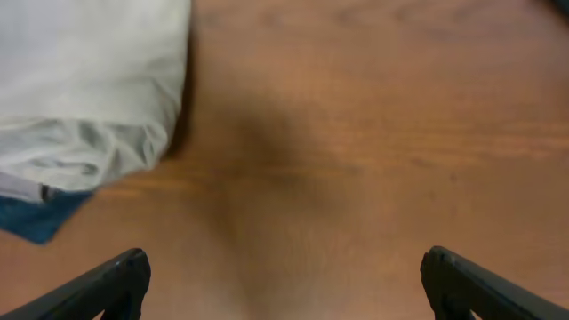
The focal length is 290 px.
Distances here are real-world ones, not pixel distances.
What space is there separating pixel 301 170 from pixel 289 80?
4.98 inches

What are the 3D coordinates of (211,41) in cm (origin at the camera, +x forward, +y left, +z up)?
(39.4, 10.4, 16.3)

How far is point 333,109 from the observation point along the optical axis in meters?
0.367

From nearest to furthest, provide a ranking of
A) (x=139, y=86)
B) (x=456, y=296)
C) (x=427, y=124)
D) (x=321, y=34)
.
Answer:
1. (x=456, y=296)
2. (x=139, y=86)
3. (x=427, y=124)
4. (x=321, y=34)

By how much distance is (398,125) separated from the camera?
36.6 centimetres

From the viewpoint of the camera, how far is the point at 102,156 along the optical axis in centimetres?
24.1

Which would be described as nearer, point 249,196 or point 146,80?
point 146,80

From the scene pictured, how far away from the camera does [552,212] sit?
1.103ft

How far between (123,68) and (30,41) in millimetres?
95

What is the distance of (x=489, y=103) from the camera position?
39.2 centimetres

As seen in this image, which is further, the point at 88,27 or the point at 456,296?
the point at 88,27

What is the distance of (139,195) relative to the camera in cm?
30.6

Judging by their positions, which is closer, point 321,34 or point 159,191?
point 159,191

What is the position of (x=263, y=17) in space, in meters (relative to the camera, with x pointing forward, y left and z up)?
(0.420, 0.035, 0.209)

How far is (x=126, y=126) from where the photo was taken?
234 millimetres

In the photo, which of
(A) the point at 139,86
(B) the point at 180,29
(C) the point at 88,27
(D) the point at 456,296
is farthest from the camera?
(B) the point at 180,29

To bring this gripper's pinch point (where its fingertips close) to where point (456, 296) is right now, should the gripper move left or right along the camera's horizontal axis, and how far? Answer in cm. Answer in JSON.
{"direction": "right", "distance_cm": 4.7}

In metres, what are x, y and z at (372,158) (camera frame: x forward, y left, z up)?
(0.344, -0.102, 0.002)

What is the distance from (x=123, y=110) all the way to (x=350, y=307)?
271mm

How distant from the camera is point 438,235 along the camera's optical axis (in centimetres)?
31.4

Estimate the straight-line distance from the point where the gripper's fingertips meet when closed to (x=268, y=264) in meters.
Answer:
0.207

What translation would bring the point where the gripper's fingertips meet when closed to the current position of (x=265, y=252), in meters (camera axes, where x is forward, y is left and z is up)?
(0.198, 0.021, -0.060)

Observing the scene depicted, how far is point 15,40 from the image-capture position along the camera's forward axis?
26.3 centimetres

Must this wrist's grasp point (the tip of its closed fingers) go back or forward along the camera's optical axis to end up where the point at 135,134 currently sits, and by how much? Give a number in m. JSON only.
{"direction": "forward", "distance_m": 0.142}

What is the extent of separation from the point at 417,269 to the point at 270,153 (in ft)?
0.658

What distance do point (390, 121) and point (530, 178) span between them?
18.3cm

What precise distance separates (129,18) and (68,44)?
64mm
